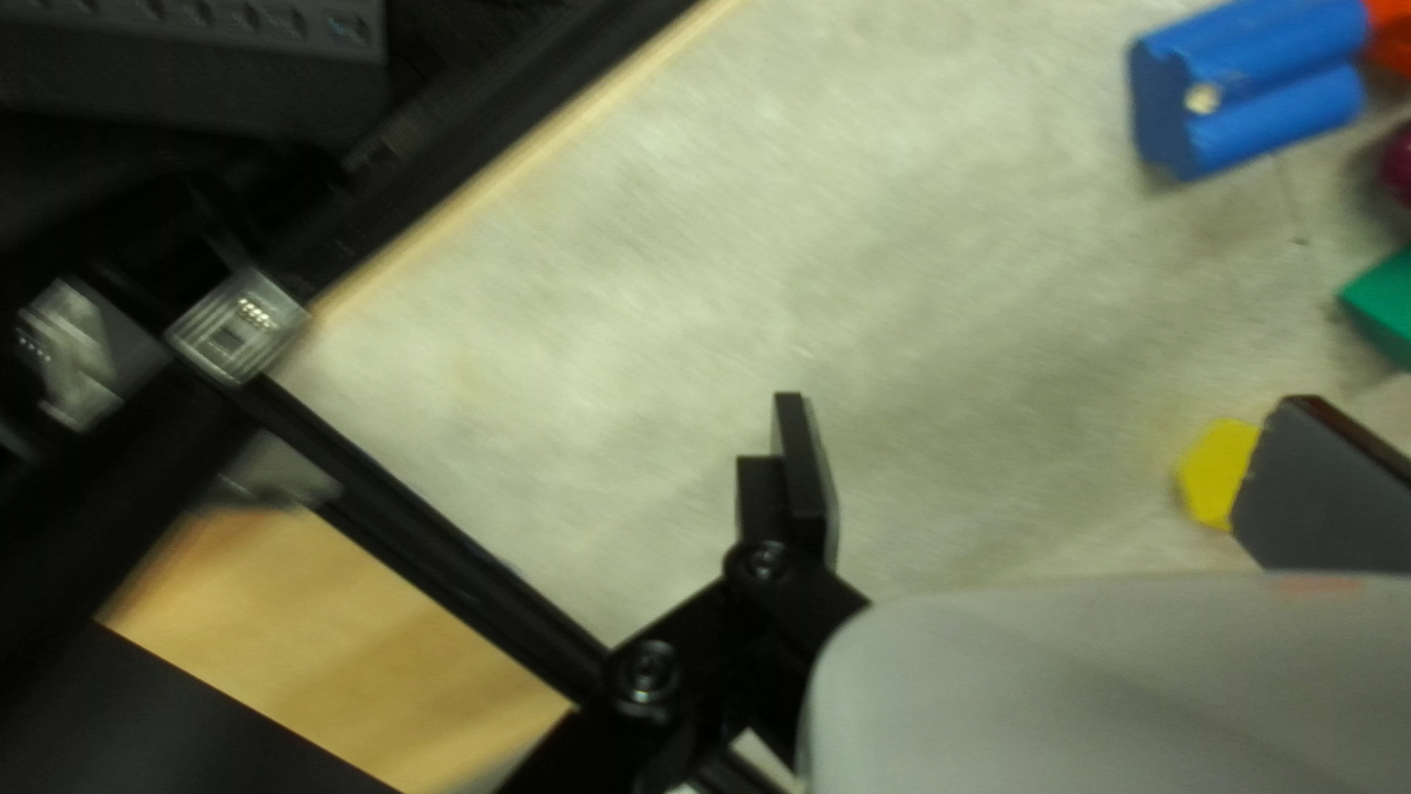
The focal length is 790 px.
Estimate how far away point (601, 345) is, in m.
0.269
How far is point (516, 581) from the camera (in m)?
0.323
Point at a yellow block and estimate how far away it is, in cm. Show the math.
Pixel: (1217, 459)
Edges: (1198, 520), (1228, 418)
Size in pixels = sqrt((1228 - 1198)^2 + (520 - 418)^2) = 106 px
Actual size: about 4.0 cm
Depth = focal length * actual size / size in pixels = 790 * 4.0 / 106 = 29.8 cm
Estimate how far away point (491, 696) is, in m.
0.371
